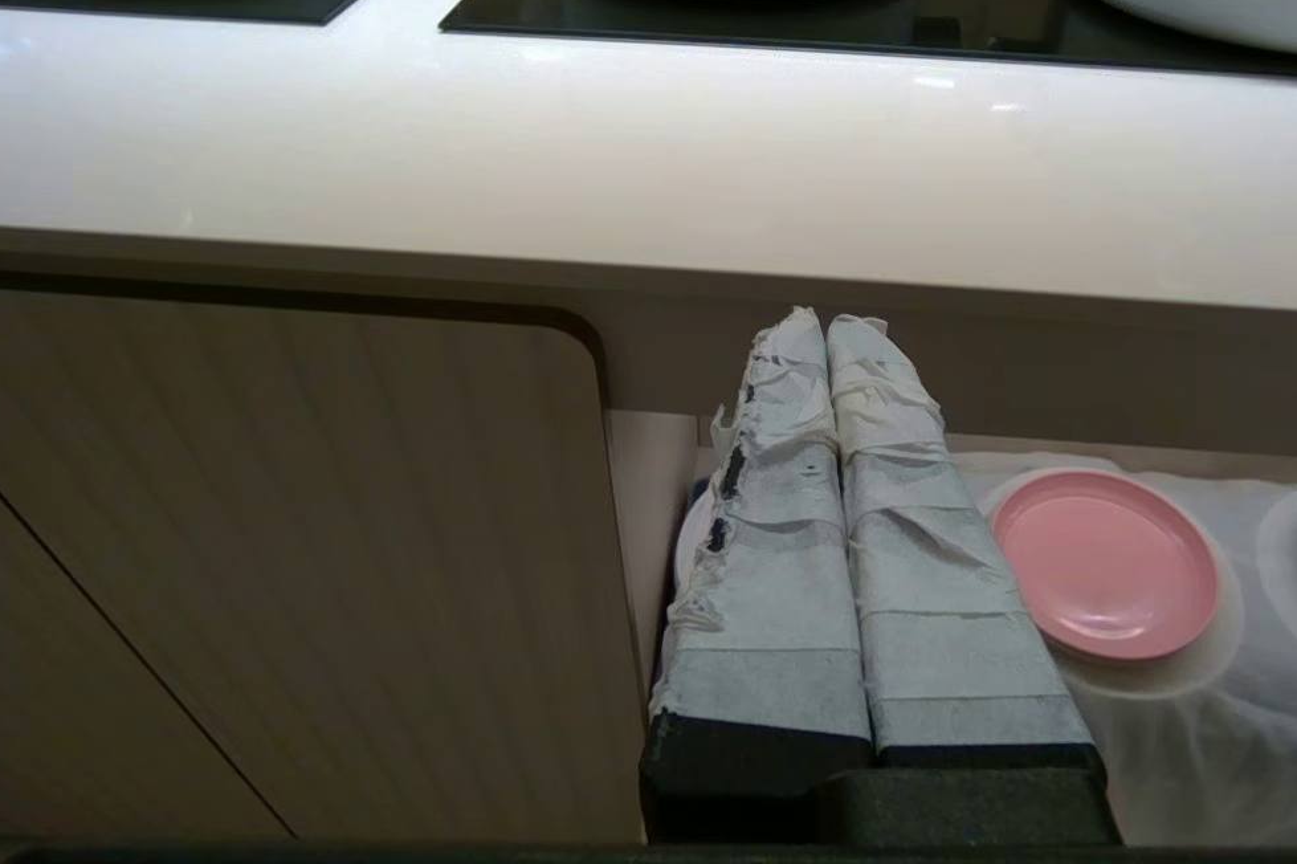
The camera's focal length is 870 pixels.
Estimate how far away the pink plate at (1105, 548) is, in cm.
83.1
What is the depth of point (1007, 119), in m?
0.542
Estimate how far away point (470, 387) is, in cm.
46.9
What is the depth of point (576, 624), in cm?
62.1
